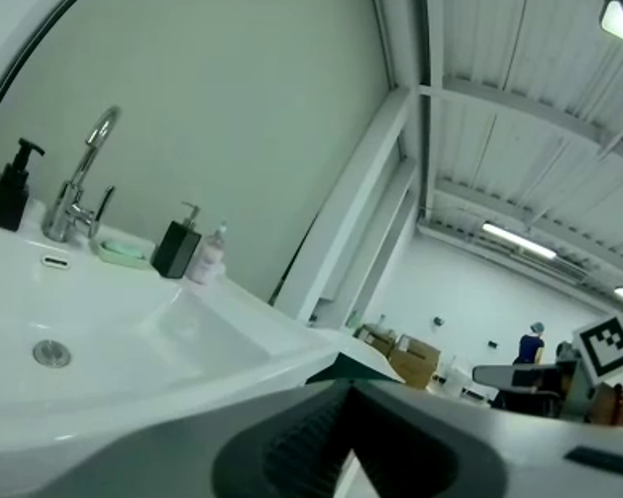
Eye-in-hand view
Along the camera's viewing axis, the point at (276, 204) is 49 inches out.
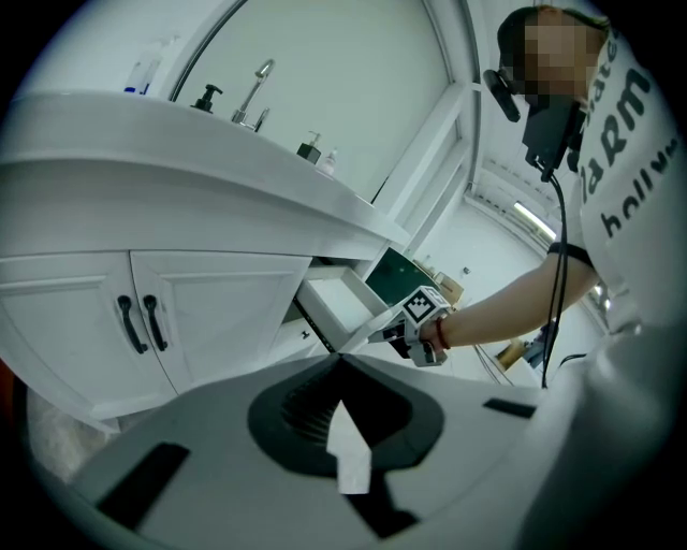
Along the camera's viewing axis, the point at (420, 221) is 81 inches out.
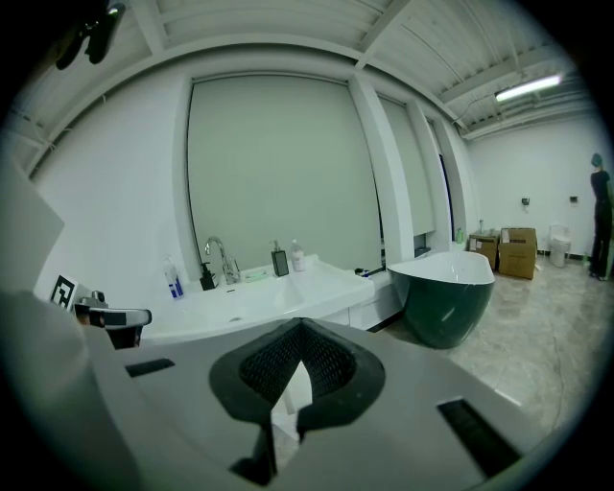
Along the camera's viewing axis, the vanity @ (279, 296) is 27 inches out.
